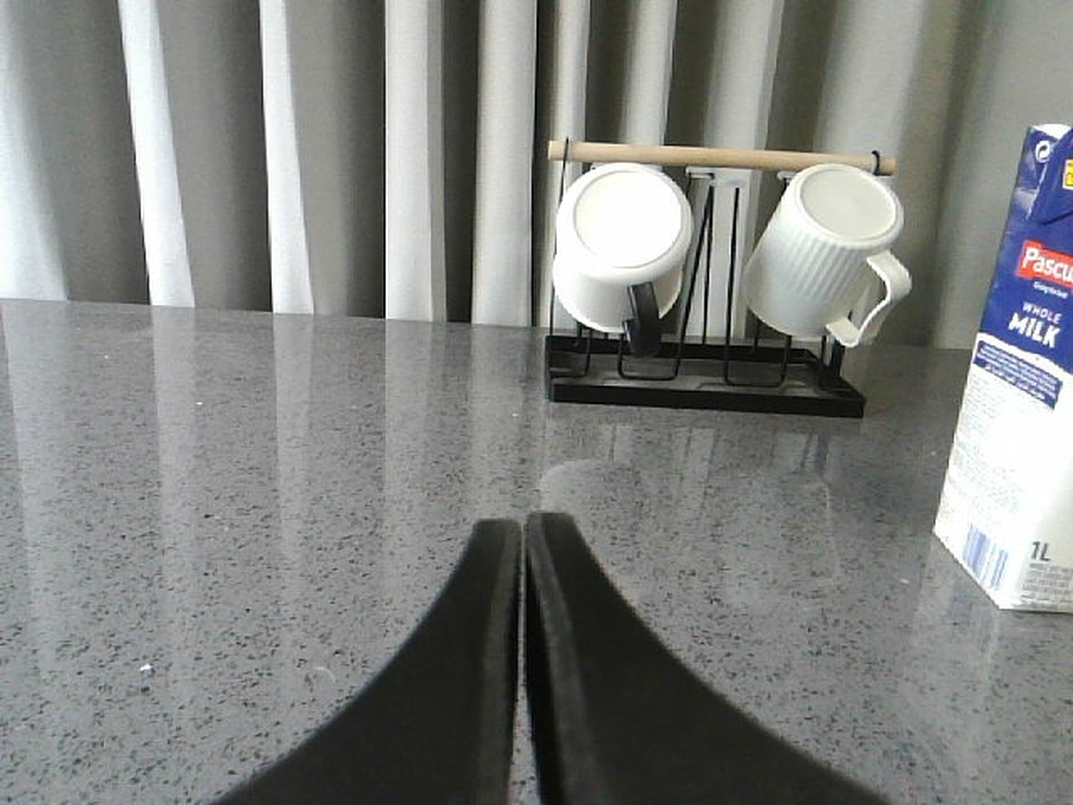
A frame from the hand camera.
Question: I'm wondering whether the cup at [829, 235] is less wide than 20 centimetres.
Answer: yes

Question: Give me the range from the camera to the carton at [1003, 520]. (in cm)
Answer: 36.2

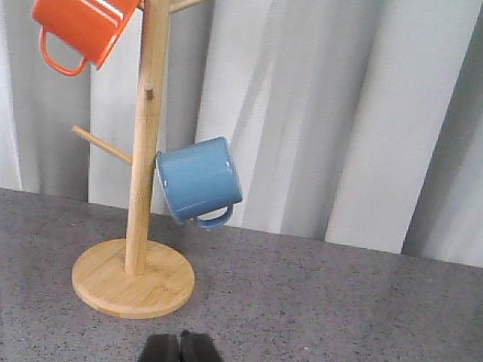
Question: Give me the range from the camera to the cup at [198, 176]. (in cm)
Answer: 49.0

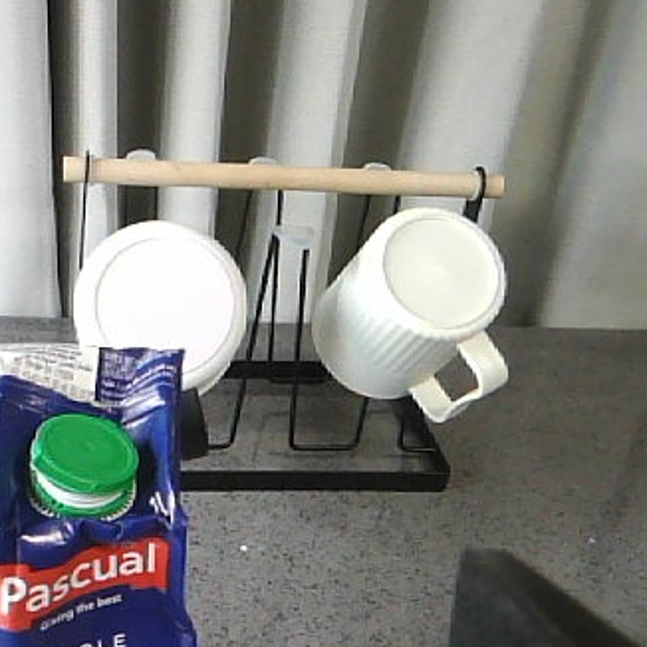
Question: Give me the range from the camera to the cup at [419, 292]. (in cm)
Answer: 49.3

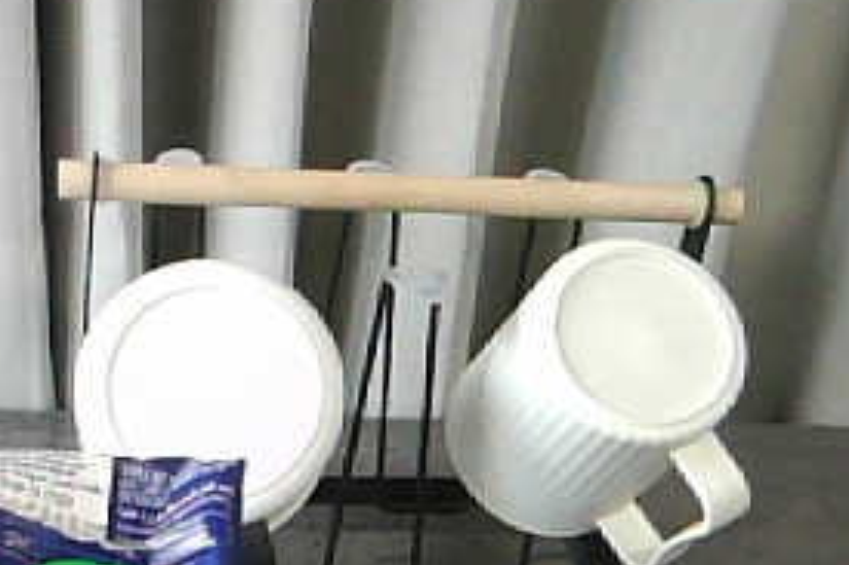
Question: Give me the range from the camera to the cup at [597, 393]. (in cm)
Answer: 49.1

